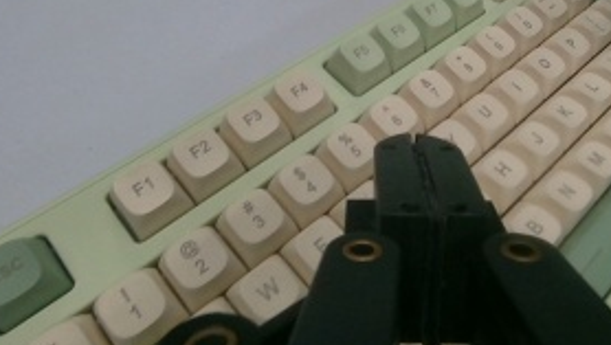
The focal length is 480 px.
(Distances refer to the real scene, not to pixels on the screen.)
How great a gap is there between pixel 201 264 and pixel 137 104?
104mm

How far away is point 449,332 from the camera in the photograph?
7.4cm

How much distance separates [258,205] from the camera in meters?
0.14

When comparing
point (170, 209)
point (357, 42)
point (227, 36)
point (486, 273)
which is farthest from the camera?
point (227, 36)

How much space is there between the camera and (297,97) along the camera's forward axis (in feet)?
0.52

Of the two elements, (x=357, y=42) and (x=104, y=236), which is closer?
(x=104, y=236)

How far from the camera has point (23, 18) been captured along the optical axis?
243 millimetres

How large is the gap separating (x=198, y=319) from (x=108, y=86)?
178 mm

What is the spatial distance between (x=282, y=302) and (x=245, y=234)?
0.02 m

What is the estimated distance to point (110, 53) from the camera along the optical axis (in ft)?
0.75

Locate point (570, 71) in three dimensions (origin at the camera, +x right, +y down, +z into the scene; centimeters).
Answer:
(10.6, -4.0, 17.7)

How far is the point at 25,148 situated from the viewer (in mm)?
201

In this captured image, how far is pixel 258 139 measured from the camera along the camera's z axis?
0.500 ft

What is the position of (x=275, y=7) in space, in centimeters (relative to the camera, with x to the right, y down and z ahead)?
(-1.5, -8.4, 24.3)

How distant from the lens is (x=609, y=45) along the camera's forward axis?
0.18 meters

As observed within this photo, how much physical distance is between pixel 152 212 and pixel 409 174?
0.09 m

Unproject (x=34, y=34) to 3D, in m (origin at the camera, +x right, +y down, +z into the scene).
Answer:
(-0.127, -0.066, 0.237)

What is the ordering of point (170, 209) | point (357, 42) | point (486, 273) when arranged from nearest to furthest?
point (486, 273) → point (170, 209) → point (357, 42)

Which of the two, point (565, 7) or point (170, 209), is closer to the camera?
point (170, 209)

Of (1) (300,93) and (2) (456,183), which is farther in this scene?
(1) (300,93)

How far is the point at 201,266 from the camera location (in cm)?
13.3

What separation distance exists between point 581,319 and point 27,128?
213mm

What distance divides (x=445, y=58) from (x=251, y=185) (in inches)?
3.35
